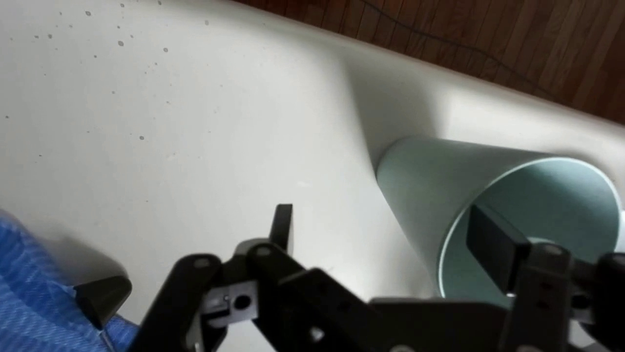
From the lens, the surface at (302, 206) is about 27.3 cm away.
The depth of the surface at (587, 63) is 126.3 cm.
The surface at (443, 210) has a depth from the camera of 16.8 cm.
